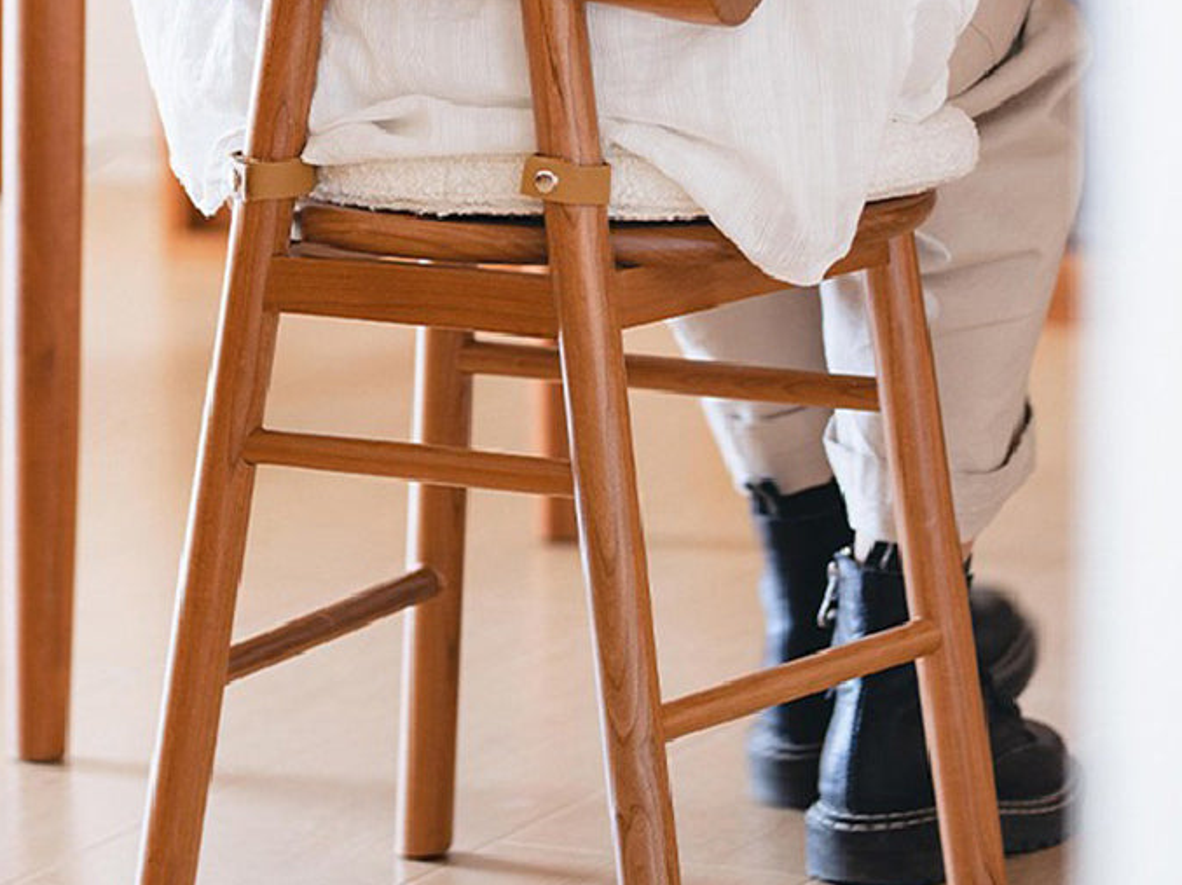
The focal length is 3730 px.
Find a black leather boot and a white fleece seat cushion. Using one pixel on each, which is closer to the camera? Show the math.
Black leather boot: pixel (896, 760), depth: about 230.3 cm
White fleece seat cushion: pixel (627, 178), depth: about 198.7 cm
Comparison: 198.7 < 230.3
Answer: white fleece seat cushion
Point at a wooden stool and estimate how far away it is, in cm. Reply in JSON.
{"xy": [592, 370], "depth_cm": 197.8}
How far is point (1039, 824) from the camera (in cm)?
235.3
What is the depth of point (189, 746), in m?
2.092
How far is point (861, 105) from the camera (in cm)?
198.0
